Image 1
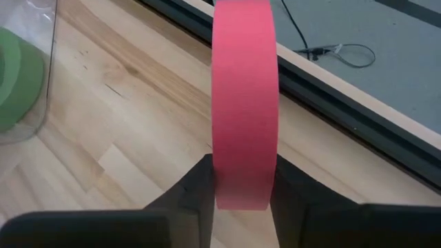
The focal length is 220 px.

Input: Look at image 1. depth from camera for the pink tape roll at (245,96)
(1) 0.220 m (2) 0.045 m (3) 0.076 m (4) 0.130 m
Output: (3) 0.076 m
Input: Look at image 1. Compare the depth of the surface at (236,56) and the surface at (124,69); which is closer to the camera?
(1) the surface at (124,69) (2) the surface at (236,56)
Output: (2) the surface at (236,56)
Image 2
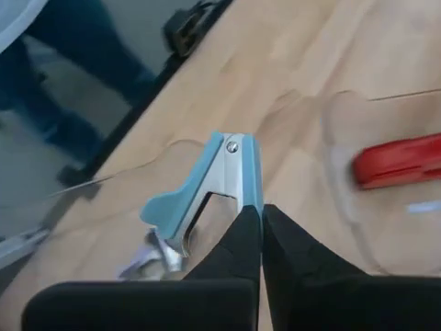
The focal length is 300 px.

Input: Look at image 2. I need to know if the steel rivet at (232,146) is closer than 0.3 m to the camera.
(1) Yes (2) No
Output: (1) Yes
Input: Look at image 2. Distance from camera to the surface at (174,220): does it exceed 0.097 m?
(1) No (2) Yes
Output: (2) Yes
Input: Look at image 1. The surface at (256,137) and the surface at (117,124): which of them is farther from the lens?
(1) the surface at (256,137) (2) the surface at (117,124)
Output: (2) the surface at (117,124)
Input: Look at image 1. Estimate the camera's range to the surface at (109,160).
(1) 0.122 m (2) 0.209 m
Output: (2) 0.209 m
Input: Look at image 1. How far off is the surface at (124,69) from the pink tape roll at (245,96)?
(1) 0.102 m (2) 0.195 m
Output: (2) 0.195 m
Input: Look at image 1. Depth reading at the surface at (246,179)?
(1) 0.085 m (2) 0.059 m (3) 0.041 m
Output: (1) 0.085 m
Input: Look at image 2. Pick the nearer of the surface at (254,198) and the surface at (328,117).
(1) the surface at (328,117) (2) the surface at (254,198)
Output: (2) the surface at (254,198)
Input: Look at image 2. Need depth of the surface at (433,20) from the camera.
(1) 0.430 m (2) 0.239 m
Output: (1) 0.430 m
